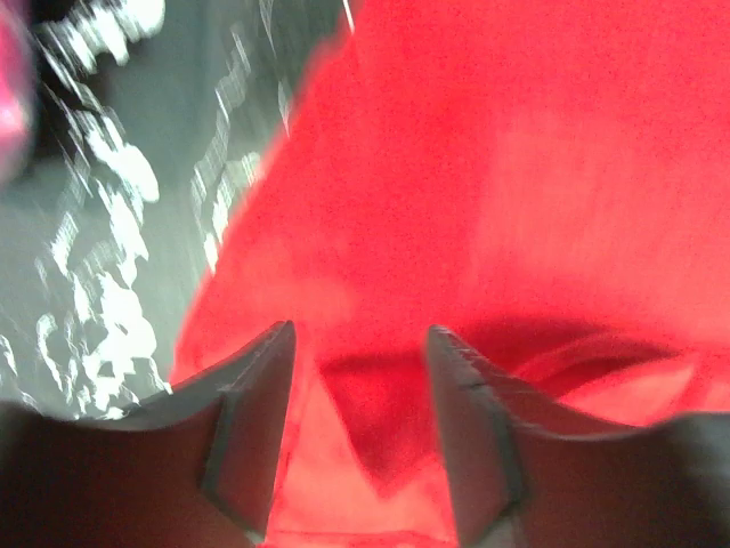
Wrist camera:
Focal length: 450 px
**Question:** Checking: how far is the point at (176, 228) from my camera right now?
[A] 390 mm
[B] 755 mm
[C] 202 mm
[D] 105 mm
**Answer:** [C]

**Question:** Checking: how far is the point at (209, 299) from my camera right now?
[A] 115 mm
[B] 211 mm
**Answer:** [B]

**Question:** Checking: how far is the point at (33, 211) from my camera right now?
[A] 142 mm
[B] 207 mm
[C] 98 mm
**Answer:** [B]

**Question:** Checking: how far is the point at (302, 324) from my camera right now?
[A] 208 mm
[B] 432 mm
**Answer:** [A]

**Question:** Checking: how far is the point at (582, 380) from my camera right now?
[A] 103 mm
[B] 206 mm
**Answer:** [B]

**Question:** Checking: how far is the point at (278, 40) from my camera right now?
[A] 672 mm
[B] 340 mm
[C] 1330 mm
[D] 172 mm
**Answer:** [D]

